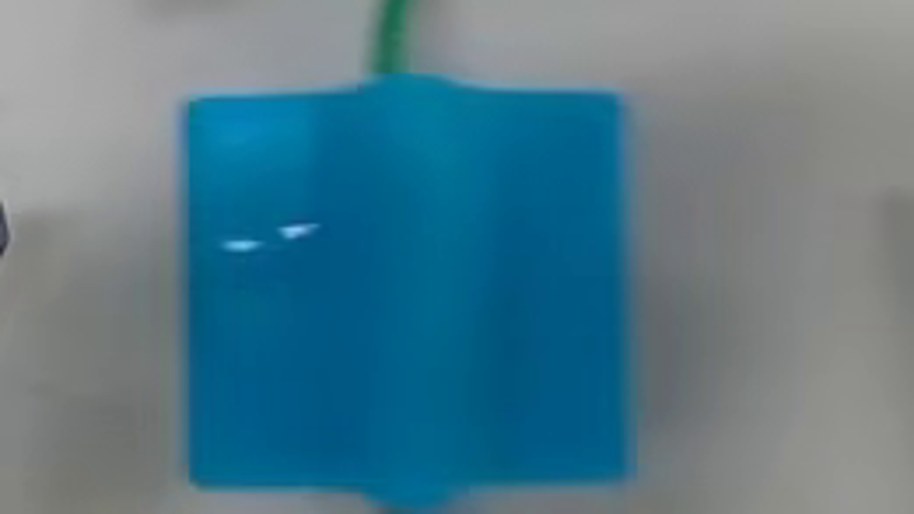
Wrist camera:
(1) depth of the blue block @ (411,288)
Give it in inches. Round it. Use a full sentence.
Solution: Looking through the camera, the blue block @ (411,288) is about 4 in away.
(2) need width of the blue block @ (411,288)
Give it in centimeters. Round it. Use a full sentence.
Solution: Measured across, the blue block @ (411,288) comes to 3 cm.
